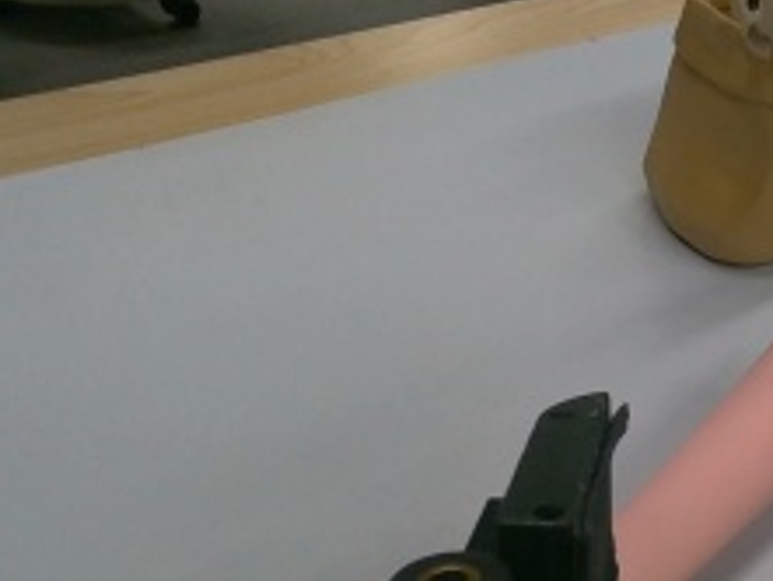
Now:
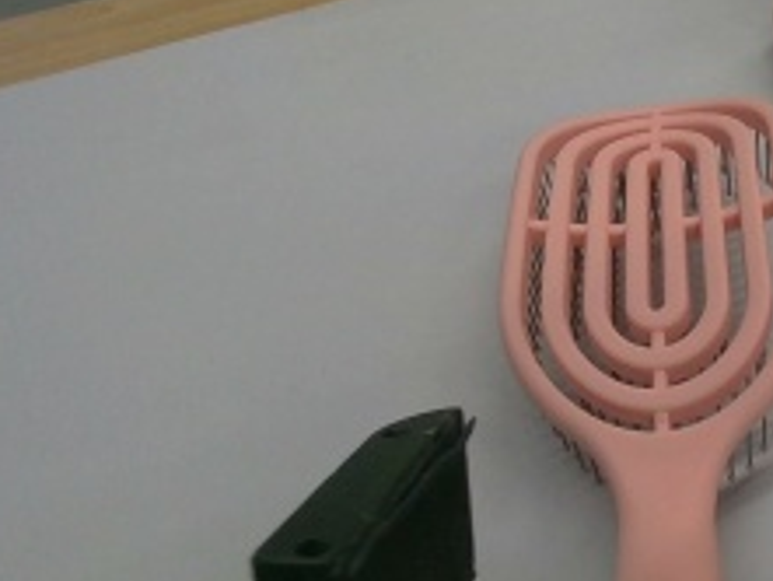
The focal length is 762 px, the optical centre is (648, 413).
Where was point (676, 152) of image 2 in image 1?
moved
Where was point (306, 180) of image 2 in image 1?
[141, 340]
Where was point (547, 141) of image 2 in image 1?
moved
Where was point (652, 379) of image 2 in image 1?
out of view
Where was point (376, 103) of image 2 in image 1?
[226, 252]
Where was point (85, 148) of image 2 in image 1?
out of view
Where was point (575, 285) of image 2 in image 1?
moved
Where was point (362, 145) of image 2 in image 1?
[208, 299]
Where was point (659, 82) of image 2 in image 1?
[531, 230]
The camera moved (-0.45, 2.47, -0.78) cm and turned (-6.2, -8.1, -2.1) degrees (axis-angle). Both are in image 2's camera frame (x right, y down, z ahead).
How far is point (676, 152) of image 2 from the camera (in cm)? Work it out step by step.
Same point in image 1: it moved, so can't triangulate
Depth by eye ~ 19.9 cm
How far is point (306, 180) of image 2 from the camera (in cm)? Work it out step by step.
Same point in image 1: (141, 340)
Lens distortion: small
Corrected for the turn = (141, 340) rotated by (6.2, 8.1, 2.1) degrees = (281, 249)
Shift in y = 249 - 180 = 69 px
Pixels from centre = 249 - 413 = -164 px
Depth = (focal length * move down - pixels from centre * move ahead) / shift = (762 * 2.47 - (-164) * (-0.78)) / 69 = (1882.14 - 127.92) / 69 = 1754.22 / 69 = 25.4 cm
